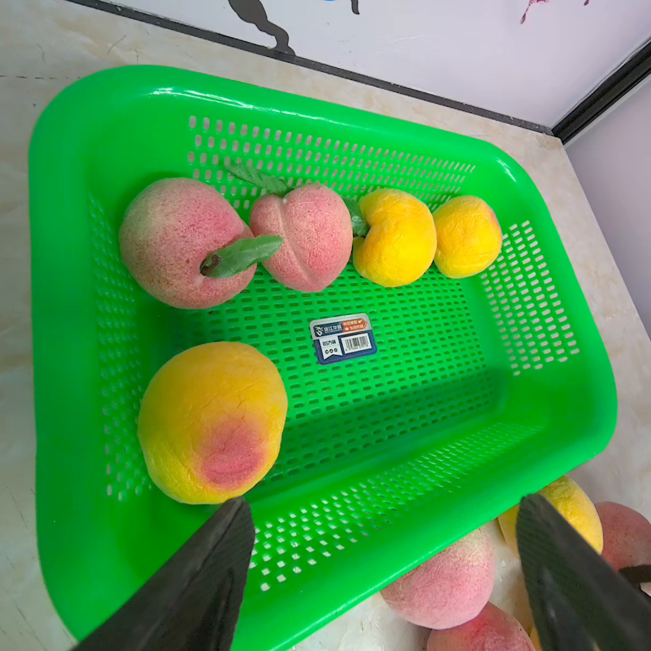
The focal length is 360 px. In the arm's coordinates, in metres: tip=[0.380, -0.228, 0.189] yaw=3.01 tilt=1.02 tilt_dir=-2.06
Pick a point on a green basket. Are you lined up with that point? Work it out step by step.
Green basket: pixel (432, 428)
Going straight down, the gripper lands at: (245, 512)
Gap right in the picture ~ 0.146 m
Gap up in the picture ~ 0.060 m
Picture right, in the arm's axes = (cos(yaw), sin(yaw)) = (cos(3.01), sin(3.01)) = (-0.991, 0.131)
Picture up, in the arm's axes = (-sin(yaw), cos(yaw)) = (-0.131, -0.991)
Move = gap right * picture right + gap up * picture up = 0.146 * (-0.991, 0.131) + 0.060 * (-0.131, -0.991) = (-0.153, -0.040) m
New position = tip + move = (0.380, -0.228) + (-0.153, -0.040) = (0.227, -0.268) m
Length of the move = sqrt((-0.153)**2 + (-0.040)**2) = 0.158 m
Lined up (within 0.02 m)? 0.158 >= 0.02, so no
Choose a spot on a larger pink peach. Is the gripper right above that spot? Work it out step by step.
Larger pink peach: pixel (183, 222)
Going straight down, the gripper lands at: (245, 512)
Gap right in the picture ~ -0.069 m
Gap up in the picture ~ 0.129 m
Picture right, in the arm's axes = (cos(yaw), sin(yaw)) = (cos(3.01), sin(3.01)) = (-0.991, 0.131)
Picture up, in the arm's axes = (-sin(yaw), cos(yaw)) = (-0.131, -0.991)
Move = gap right * picture right + gap up * picture up = -0.069 * (-0.991, 0.131) + 0.129 * (-0.131, -0.991) = (0.051, -0.137) m
New position = tip + move = (0.380, -0.228) + (0.051, -0.137) = (0.431, -0.365) m
Length of the move = sqrt(0.051**2 + (-0.137)**2) = 0.146 m
Lined up (within 0.02 m)? 0.146 >= 0.02, so no
